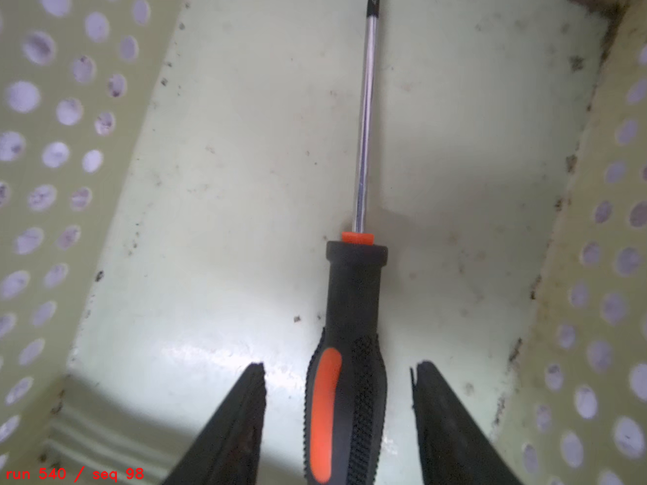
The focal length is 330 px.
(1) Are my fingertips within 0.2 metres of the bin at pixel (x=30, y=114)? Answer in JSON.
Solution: {"estimate": true}
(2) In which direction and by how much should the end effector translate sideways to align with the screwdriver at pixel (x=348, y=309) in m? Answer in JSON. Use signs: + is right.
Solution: {"right_m": 0.002}
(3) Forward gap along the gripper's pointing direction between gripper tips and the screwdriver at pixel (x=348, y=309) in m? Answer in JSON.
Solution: {"estimate_m": 0.032}
